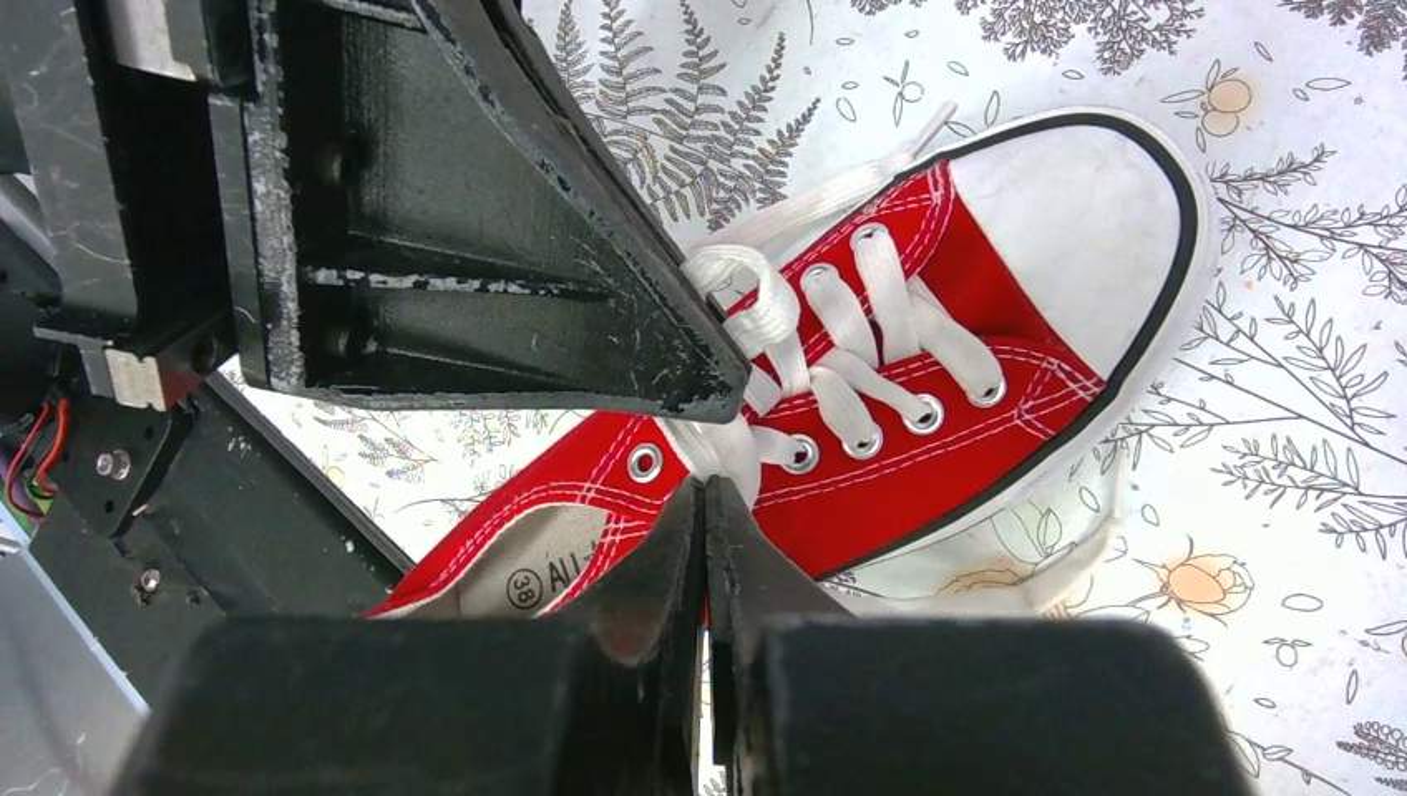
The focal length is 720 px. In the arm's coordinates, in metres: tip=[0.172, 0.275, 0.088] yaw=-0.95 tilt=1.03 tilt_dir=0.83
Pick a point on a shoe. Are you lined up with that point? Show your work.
Shoe: pixel (959, 335)
Spot straight below the gripper: (798, 492)
Offset right in the image ≈ 0.051 m
Offset up in the image ≈ 0.037 m
Image right, in the arm's axes = (cos(yaw), sin(yaw)) = (cos(-0.95), sin(-0.95)) = (0.582, -0.813)
Image up, in the arm's axes = (-sin(yaw), cos(yaw)) = (0.813, 0.582)
Move = offset right × image right + offset up × image up = 0.051 × (0.582, -0.813) + 0.037 × (0.813, 0.582) = (0.060, -0.020) m
New position = tip + move = (0.172, 0.275) + (0.060, -0.020) = (0.232, 0.255) m
Distance to move = √(0.060² + (-0.020)²) = 0.063 m
Lined up (within 0.02 m)? 0.063 ≥ 0.02, so no
